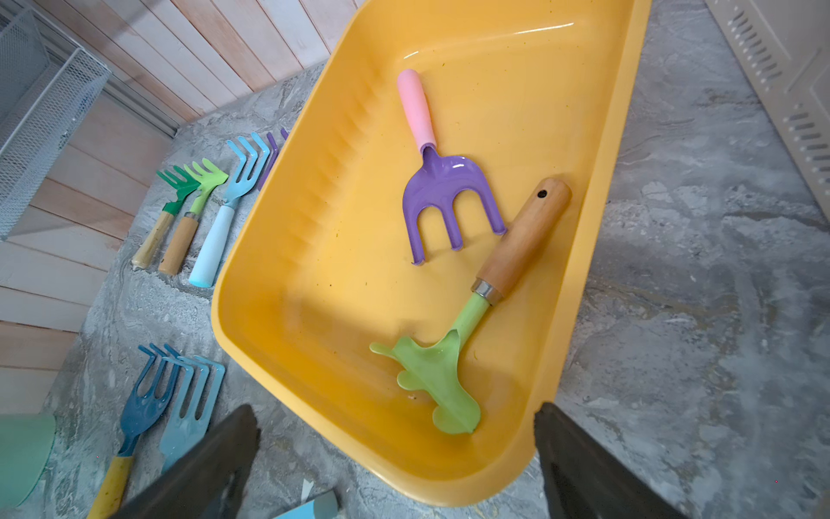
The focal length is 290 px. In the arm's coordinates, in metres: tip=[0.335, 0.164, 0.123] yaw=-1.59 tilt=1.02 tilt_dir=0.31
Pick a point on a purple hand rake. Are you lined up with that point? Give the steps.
Purple hand rake: pixel (443, 188)
Spot straight below the gripper: (475, 419)
Gap right in the picture: about -0.007 m
Gap up in the picture: about 0.158 m
Picture right, in the arm's axes = (cos(yaw), sin(yaw)) = (cos(-1.59), sin(-1.59)) = (-0.019, -1.000)
Picture up, in the arm's axes = (-sin(yaw), cos(yaw)) = (1.000, -0.019)
Move = gap right * picture right + gap up * picture up = -0.007 * (-0.019, -1.000) + 0.158 * (1.000, -0.019) = (0.158, 0.004) m
New position = tip + move = (0.335, 0.164) + (0.158, 0.004) = (0.493, 0.168) m
Distance to move = sqrt(0.158^2 + 0.004^2) = 0.158 m
Lined up (within 0.02 m)? 0.158 >= 0.02, so no
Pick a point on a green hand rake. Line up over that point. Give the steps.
Green hand rake: pixel (438, 378)
Spot straight below the gripper: (475, 419)
Gap right in the picture: about -0.019 m
Gap up in the picture: about 0.022 m
Picture right, in the arm's axes = (cos(yaw), sin(yaw)) = (cos(-1.59), sin(-1.59)) = (-0.019, -1.000)
Picture up, in the arm's axes = (-sin(yaw), cos(yaw)) = (1.000, -0.019)
Move = gap right * picture right + gap up * picture up = -0.019 * (-0.019, -1.000) + 0.022 * (1.000, -0.019) = (0.022, 0.019) m
New position = tip + move = (0.335, 0.164) + (0.022, 0.019) = (0.357, 0.183) m
Distance to move = sqrt(0.022^2 + 0.019^2) = 0.029 m
Lined up already (within 0.02 m)? 0.029 >= 0.02, so no
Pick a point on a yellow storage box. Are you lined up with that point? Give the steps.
Yellow storage box: pixel (314, 224)
Spot straight below the gripper: (475, 419)
Gap right in the picture: about -0.133 m
Gap up in the picture: about 0.153 m
Picture right, in the arm's axes = (cos(yaw), sin(yaw)) = (cos(-1.59), sin(-1.59)) = (-0.019, -1.000)
Picture up, in the arm's axes = (-sin(yaw), cos(yaw)) = (1.000, -0.019)
Move = gap right * picture right + gap up * picture up = -0.133 * (-0.019, -1.000) + 0.153 * (1.000, -0.019) = (0.156, 0.130) m
New position = tip + move = (0.335, 0.164) + (0.156, 0.130) = (0.491, 0.294) m
Distance to move = sqrt(0.156^2 + 0.130^2) = 0.203 m
Lined up (within 0.02 m)? 0.203 >= 0.02, so no
